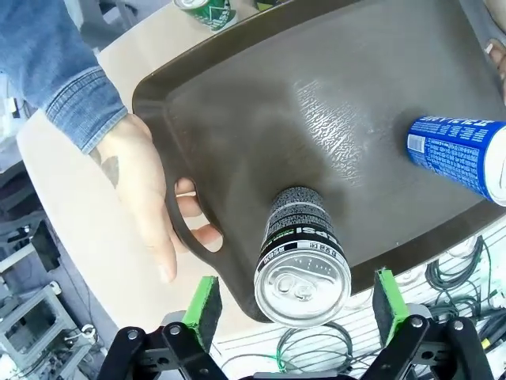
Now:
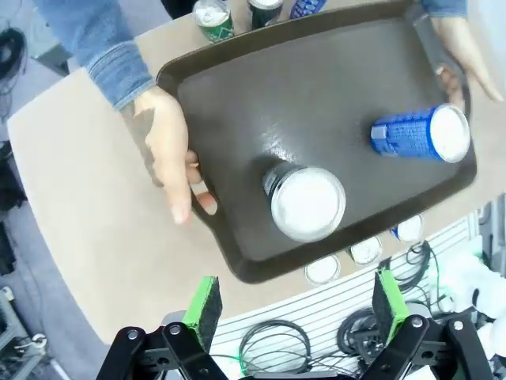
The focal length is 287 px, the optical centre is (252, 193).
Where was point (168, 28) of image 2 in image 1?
[162, 14]
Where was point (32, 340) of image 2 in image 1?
[81, 330]
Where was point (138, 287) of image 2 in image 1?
[163, 296]
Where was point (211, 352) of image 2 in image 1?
[247, 352]
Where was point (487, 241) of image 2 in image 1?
out of view
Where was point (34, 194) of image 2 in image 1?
[51, 206]
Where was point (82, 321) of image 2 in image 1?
hidden
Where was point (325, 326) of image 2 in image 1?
[367, 325]
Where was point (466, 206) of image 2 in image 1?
out of view
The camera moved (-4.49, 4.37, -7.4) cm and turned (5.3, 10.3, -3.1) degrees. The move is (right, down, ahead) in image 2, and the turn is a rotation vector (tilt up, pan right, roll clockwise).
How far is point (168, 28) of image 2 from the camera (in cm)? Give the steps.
In image 1: (162, 14)
Lens distortion: too large to triangulate
Estimated depth ≈ 45.4 cm
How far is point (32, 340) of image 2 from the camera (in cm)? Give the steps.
In image 1: (81, 330)
Lens distortion: too large to triangulate
Estimated depth ≈ 148.7 cm
